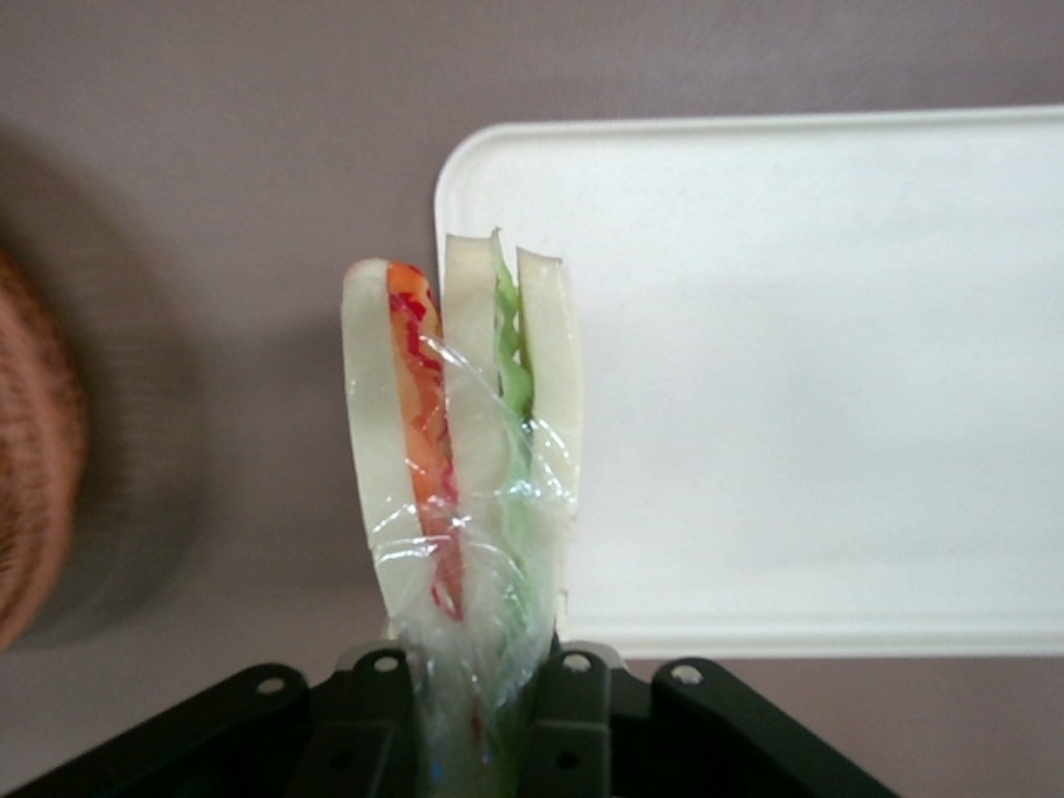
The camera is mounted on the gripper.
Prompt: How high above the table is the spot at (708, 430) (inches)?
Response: 0.0

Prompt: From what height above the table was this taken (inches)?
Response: 12.1

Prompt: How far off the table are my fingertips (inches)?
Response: 6.5

